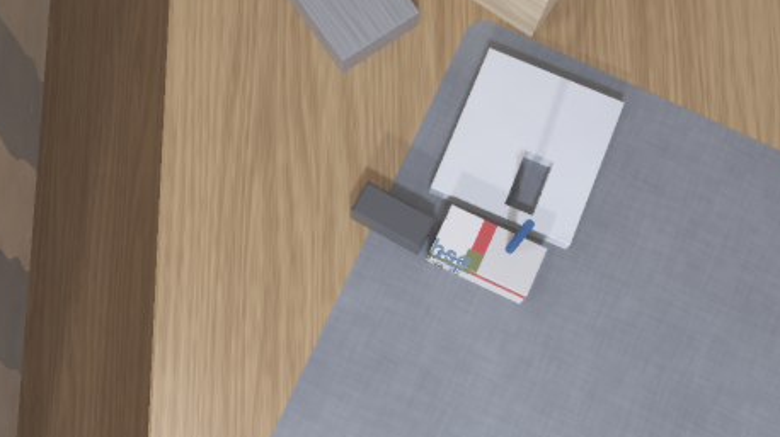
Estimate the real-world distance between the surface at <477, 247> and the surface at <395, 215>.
5.1 centimeters.
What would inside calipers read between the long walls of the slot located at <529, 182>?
1.8 centimeters.
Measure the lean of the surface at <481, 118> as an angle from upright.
90 deg.
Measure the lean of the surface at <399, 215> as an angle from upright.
90 deg.
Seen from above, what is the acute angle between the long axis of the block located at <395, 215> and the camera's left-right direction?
29 deg.
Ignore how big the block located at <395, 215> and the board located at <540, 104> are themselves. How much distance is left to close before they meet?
1.7 centimeters.
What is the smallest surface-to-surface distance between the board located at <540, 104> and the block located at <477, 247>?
0.8 centimeters.
